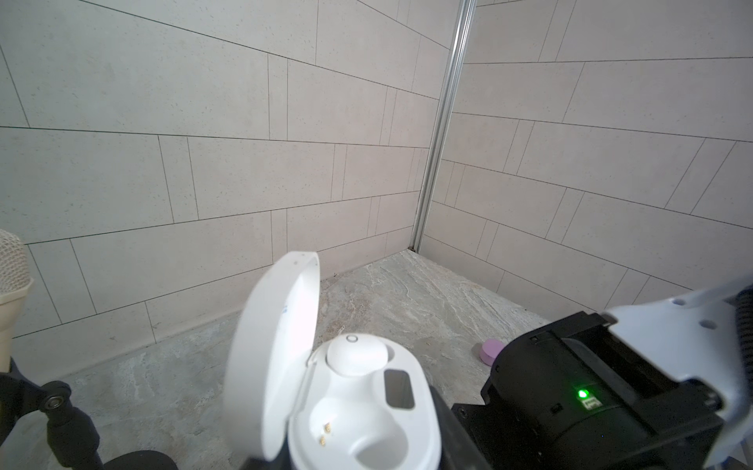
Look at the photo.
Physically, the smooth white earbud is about 0.020 meters in length.
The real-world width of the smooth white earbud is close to 0.014 meters.
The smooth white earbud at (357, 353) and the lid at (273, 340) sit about 0.029 meters from each other.
